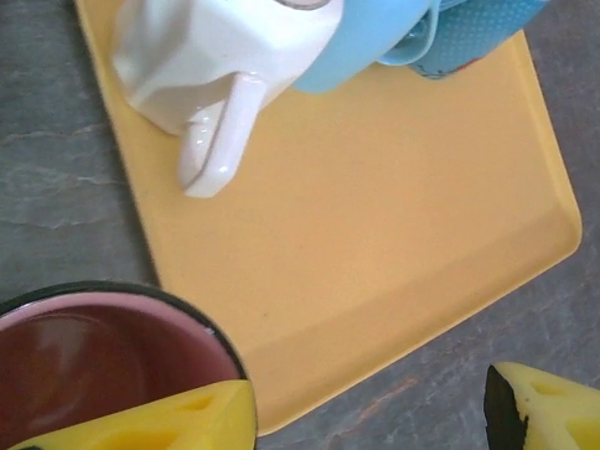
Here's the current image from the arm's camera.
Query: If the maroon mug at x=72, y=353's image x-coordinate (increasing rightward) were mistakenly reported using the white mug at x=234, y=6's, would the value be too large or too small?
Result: Too large
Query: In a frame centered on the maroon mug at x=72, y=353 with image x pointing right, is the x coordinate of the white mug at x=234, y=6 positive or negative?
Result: Positive
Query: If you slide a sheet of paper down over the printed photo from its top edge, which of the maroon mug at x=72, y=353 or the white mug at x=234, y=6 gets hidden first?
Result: The white mug
